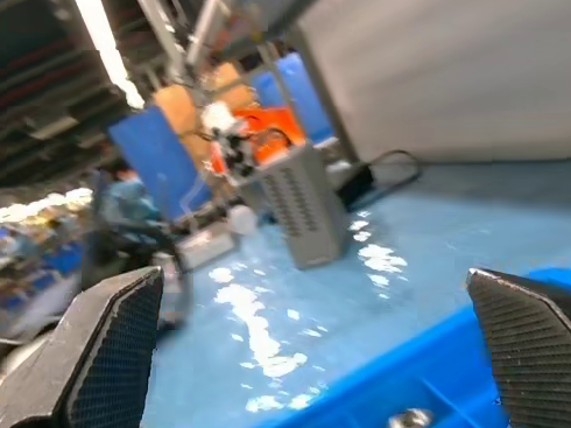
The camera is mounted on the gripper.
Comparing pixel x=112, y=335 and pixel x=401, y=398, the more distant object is pixel x=401, y=398.
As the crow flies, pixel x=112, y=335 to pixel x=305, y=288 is 0.580 m.
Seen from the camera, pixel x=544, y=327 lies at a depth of 0.080 m.
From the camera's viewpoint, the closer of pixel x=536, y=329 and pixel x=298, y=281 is pixel x=536, y=329.
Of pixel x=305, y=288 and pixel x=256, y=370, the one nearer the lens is pixel x=256, y=370.
